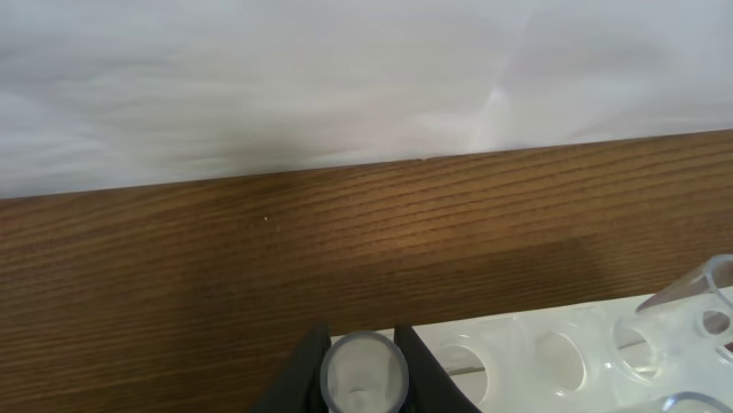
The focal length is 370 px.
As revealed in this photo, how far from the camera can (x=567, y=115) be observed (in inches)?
10.34

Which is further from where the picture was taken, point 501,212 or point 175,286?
point 501,212

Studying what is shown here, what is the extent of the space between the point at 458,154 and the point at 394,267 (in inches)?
4.22

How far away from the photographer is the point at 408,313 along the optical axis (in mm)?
211

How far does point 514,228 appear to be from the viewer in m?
0.245

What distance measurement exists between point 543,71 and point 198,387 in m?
0.265

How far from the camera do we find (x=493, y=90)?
234 millimetres

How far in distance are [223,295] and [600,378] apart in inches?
8.13

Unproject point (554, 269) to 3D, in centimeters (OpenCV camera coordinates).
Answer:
(12.1, 3.8, 22.9)

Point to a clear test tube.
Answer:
[363, 373]

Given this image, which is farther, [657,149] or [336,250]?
[657,149]

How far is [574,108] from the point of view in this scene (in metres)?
0.258

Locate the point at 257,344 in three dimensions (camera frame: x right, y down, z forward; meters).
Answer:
(-0.056, 0.074, 0.200)

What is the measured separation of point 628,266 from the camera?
0.762 feet

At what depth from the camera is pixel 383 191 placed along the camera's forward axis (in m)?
0.259

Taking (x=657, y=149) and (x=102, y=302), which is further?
(x=657, y=149)

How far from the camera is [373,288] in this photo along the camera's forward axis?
0.718ft

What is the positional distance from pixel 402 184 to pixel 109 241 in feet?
0.639
